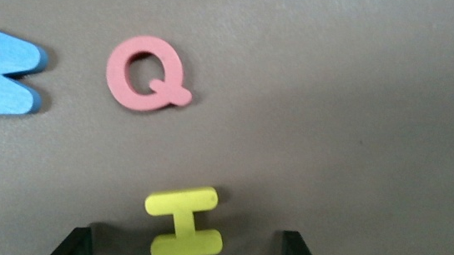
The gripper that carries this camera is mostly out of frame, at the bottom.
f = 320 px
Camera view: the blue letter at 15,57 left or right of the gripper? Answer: That's left.
